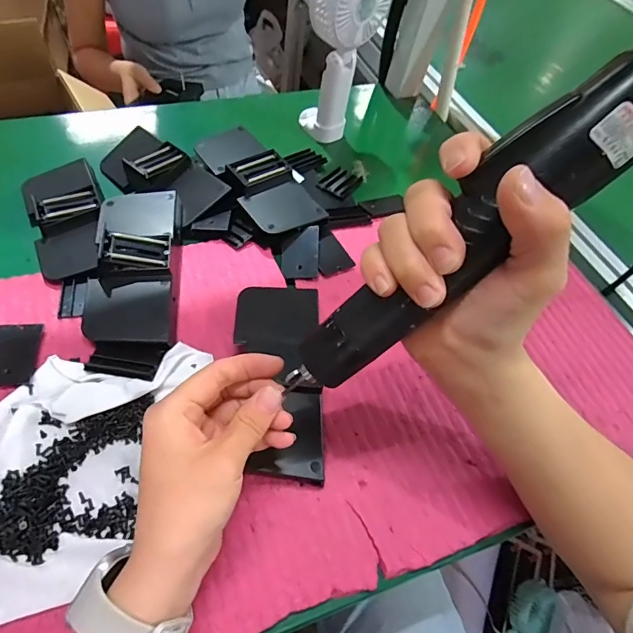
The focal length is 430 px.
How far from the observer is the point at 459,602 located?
88.2 cm

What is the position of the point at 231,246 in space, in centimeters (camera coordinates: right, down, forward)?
(-8.7, -6.9, 43.3)

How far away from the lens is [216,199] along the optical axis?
1.426 feet

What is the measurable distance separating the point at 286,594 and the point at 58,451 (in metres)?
0.184

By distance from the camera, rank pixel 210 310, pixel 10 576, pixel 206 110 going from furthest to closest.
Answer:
1. pixel 206 110
2. pixel 210 310
3. pixel 10 576

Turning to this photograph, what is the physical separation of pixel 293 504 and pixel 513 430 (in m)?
0.152

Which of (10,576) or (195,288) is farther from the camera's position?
(195,288)

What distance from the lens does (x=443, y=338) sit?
0.231 meters

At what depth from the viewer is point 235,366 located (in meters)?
0.263

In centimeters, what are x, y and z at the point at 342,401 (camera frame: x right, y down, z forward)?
(2.0, 6.9, 35.4)

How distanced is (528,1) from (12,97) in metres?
1.373

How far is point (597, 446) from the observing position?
0.272 metres

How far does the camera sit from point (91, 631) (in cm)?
19.5

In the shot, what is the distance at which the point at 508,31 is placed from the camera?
1.384 meters

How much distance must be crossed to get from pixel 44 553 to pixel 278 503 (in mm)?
150

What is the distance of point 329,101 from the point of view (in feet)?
1.764

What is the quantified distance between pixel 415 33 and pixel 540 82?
1.018 meters

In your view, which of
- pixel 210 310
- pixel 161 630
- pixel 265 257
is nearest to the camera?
pixel 161 630

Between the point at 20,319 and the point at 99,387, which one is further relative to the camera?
the point at 20,319

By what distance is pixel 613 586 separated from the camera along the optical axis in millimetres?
291

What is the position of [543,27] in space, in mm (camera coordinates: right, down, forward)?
(626, -802, 1291)

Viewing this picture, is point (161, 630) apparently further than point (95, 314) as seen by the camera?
No

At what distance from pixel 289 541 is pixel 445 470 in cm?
12.9
